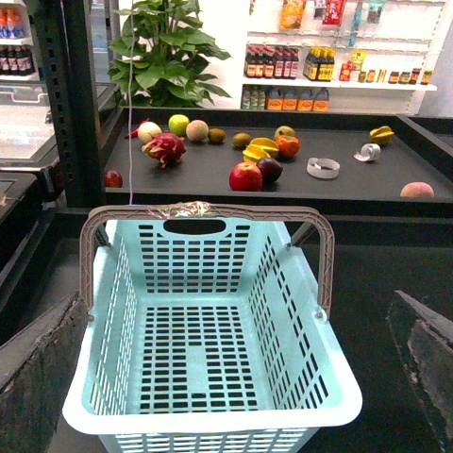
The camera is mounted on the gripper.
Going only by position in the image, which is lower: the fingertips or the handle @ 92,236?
The fingertips.

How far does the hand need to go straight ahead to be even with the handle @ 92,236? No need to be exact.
29 centimetres.

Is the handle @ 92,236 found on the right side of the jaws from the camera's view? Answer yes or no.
No.

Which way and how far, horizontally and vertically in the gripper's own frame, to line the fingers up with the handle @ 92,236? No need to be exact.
Left: 13 centimetres, down: 15 centimetres.

